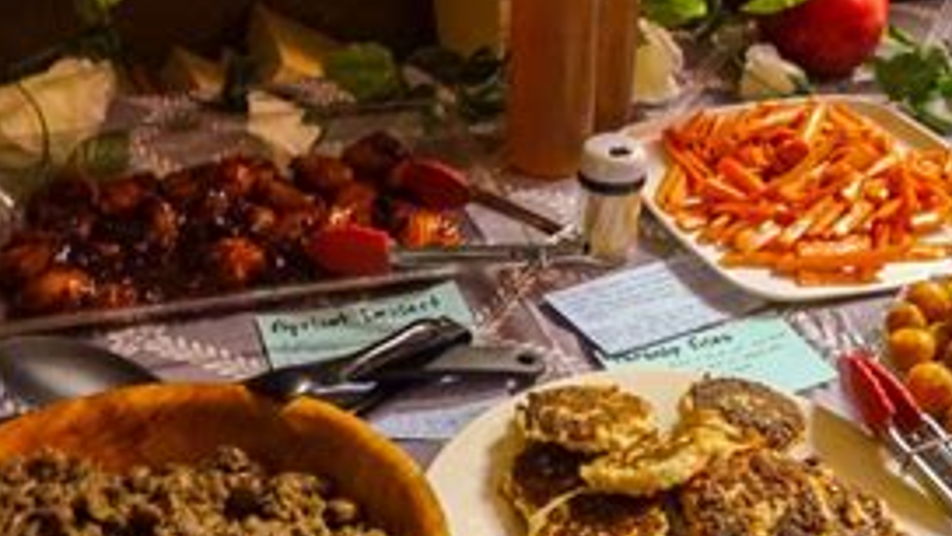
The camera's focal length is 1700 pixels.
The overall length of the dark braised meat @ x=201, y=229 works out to 28 cm.
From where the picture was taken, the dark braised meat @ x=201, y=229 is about 107 cm away.
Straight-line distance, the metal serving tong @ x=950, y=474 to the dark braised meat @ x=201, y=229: 48 cm.
